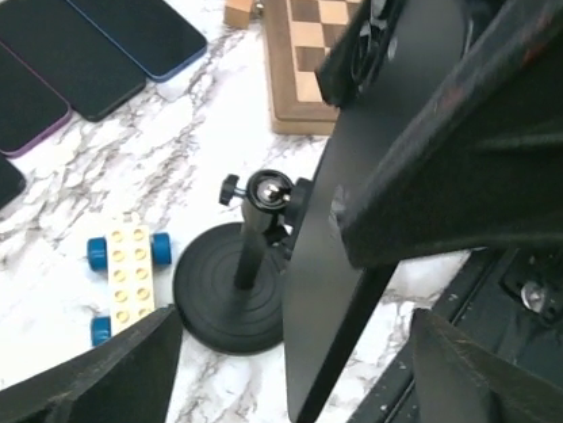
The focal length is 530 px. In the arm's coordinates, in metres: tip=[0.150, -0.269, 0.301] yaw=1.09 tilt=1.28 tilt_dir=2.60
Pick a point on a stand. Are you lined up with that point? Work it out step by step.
Stand: at (219, 312)
Going straight down, the gripper lands at: (236, 422)
Error right in the picture ≈ -0.018 m
Error up in the picture ≈ 0.081 m
Picture right, in the arm's axes = (cos(yaw), sin(yaw)) = (cos(1.09), sin(1.09)) = (0.462, 0.887)
Picture up, in the arm's axes = (-sin(yaw), cos(yaw)) = (-0.887, 0.462)
Move = error right * picture right + error up * picture up = -0.018 * (0.462, 0.887) + 0.081 * (-0.887, 0.462) = (-0.080, 0.021) m
Goal = tip + move = (0.150, -0.269) + (-0.080, 0.021) = (0.070, -0.248) m
Distance to move = sqrt((-0.080)^2 + 0.021^2) = 0.083 m
Lined up (within 0.02 m)? 0.083 >= 0.02, so no
